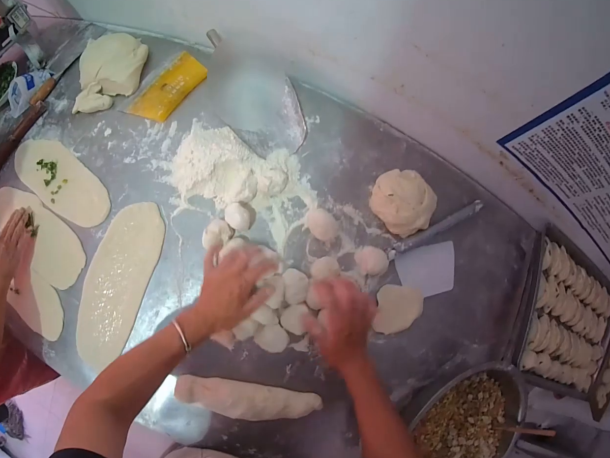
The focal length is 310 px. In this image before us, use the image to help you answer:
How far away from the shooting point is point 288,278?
515 millimetres

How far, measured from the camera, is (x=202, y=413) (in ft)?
1.560

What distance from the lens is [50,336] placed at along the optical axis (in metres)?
0.417

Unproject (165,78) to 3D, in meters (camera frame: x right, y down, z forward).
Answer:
(-0.281, -0.318, 0.527)

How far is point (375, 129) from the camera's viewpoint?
0.609m

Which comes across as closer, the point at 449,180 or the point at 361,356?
the point at 361,356

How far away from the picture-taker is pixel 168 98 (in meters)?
0.518

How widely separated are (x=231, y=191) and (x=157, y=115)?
21.8 cm

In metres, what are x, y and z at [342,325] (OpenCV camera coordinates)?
(0.060, 0.148, 0.453)

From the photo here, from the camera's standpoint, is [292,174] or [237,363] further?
[292,174]

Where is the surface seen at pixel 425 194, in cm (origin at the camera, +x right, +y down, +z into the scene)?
(23.6, -6.7, 55.7)

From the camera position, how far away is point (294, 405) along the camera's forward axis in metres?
0.475

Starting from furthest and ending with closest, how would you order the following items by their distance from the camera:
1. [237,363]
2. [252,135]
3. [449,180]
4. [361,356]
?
[449,180], [252,135], [237,363], [361,356]

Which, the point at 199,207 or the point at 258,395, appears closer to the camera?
the point at 258,395

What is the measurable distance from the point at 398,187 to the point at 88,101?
25.40 inches

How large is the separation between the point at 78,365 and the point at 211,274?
1.143 ft

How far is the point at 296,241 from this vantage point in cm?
55.2

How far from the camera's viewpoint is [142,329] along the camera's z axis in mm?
476

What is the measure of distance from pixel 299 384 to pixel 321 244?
0.871 feet

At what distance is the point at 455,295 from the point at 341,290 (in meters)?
0.303

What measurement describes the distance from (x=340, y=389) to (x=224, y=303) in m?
0.287

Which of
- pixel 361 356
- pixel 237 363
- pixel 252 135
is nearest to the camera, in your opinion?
pixel 361 356

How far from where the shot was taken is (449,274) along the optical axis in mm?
603
